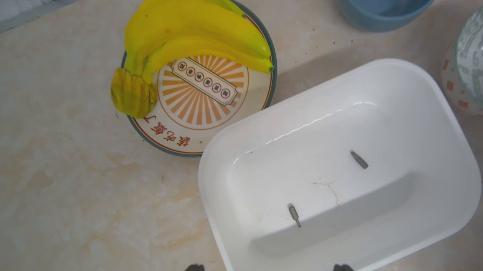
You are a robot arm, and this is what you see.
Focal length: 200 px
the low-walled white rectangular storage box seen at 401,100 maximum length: 23.6 centimeters
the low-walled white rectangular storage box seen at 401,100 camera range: 19.7 centimeters
